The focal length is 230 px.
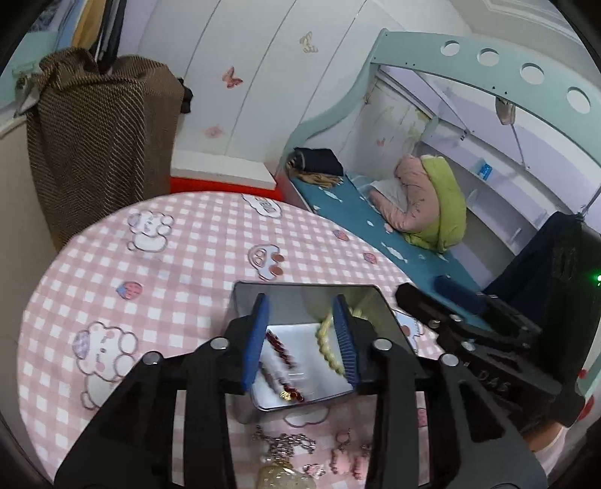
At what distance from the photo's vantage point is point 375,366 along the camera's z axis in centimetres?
6.8

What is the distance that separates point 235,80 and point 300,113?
477 millimetres

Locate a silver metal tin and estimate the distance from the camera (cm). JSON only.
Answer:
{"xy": [369, 301], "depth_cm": 22.5}

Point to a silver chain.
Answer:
(285, 444)

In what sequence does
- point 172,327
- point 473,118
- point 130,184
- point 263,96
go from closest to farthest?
point 172,327, point 130,184, point 263,96, point 473,118

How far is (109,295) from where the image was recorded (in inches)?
6.22

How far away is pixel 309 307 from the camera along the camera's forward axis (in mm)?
210

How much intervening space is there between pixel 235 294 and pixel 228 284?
0.298ft

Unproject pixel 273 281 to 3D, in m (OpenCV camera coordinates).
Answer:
(-0.032, 0.047, 0.271)

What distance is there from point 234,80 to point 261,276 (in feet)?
4.184

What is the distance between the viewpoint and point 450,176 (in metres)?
1.277

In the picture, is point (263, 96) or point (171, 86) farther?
point (263, 96)

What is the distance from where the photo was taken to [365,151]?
167.1 cm

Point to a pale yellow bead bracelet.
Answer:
(326, 350)

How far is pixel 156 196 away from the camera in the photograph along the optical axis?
752 millimetres

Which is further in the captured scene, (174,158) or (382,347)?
(174,158)

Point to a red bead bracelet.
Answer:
(281,347)

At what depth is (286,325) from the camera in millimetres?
222

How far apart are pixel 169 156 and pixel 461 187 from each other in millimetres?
1917

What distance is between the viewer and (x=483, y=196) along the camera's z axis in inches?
50.15

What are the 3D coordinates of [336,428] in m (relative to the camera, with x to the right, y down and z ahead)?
(0.031, 0.163, 0.151)
